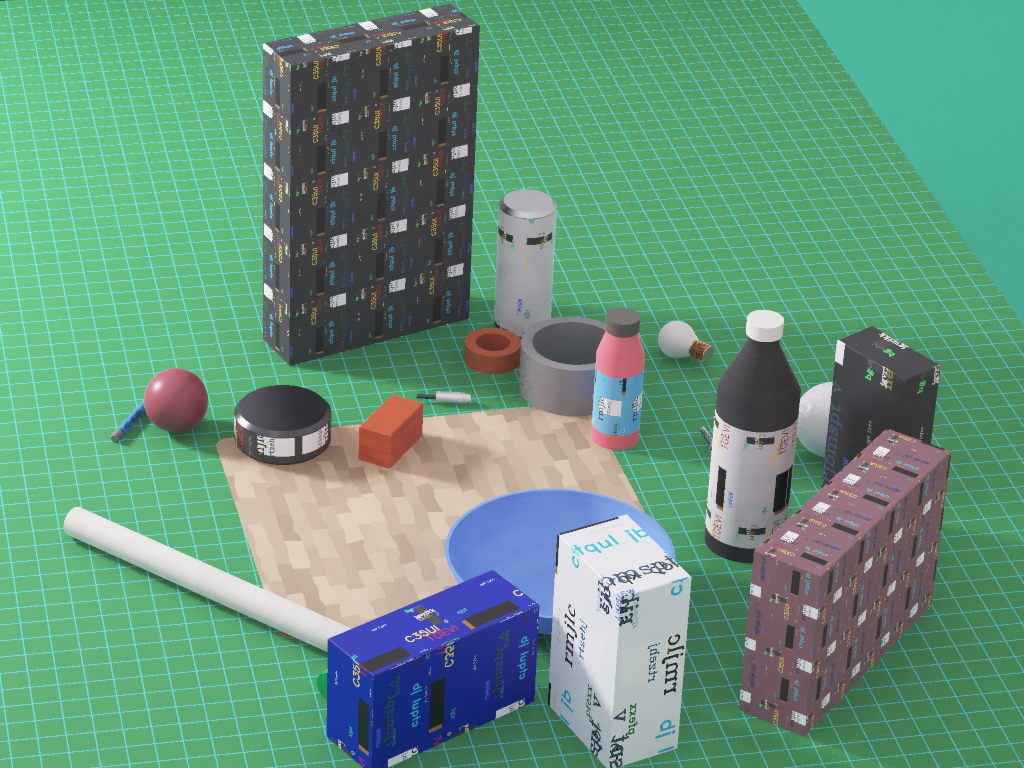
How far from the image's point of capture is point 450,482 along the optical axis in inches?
109.12

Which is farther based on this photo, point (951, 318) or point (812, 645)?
point (951, 318)

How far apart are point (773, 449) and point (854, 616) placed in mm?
194

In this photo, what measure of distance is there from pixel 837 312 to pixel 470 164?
39.4cm

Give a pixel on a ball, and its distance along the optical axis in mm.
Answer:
[176,400], 2787 mm

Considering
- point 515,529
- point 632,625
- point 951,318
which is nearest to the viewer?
point 632,625

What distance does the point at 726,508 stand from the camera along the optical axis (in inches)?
104.89

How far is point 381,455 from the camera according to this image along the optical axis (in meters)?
2.783

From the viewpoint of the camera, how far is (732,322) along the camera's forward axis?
3029 mm

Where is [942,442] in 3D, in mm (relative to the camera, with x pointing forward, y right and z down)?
(2860, 385, 52)

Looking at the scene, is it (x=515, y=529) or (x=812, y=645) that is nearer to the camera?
(x=812, y=645)

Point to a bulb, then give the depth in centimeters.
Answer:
(683, 342), 294.5 centimeters

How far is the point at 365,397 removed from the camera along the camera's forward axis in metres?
2.887

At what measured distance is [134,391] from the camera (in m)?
2.880

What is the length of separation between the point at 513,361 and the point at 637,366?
180 millimetres

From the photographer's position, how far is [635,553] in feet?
7.882

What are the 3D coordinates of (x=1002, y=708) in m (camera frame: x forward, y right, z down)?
(2.524, 0.387, 0.256)

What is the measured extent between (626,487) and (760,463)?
17.9 cm

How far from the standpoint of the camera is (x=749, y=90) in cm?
345.9
